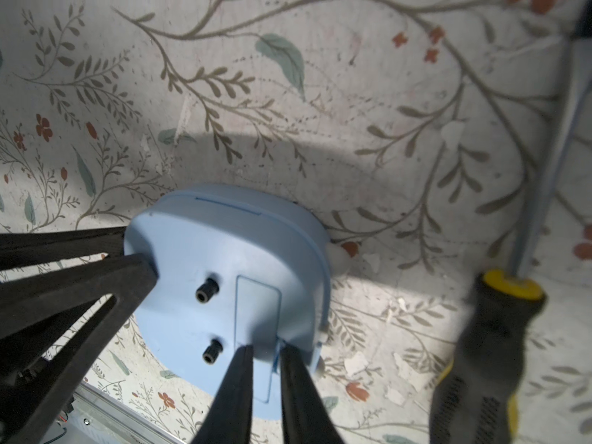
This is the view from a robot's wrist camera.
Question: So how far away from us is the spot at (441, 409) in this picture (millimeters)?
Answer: 107 mm

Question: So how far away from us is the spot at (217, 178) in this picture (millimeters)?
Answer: 123 mm

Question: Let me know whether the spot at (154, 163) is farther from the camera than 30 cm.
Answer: no

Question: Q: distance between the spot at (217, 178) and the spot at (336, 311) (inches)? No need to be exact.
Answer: 3 in

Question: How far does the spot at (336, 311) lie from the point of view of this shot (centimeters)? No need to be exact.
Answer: 13 cm

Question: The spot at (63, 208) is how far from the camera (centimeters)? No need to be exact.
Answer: 17 cm

